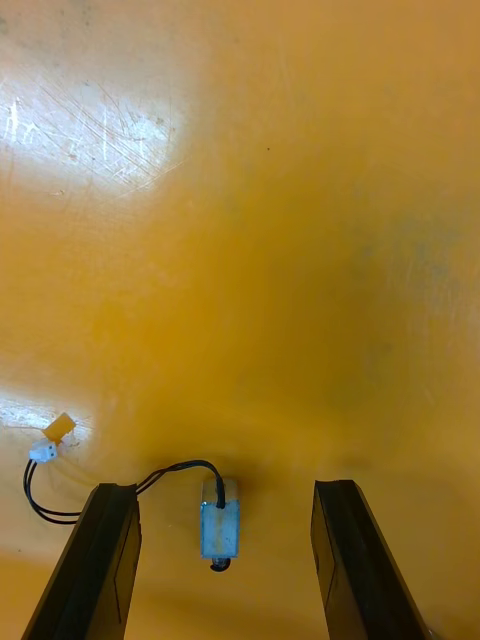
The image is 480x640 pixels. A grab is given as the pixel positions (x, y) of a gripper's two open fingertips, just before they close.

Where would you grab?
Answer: [[166, 504], [275, 506]]

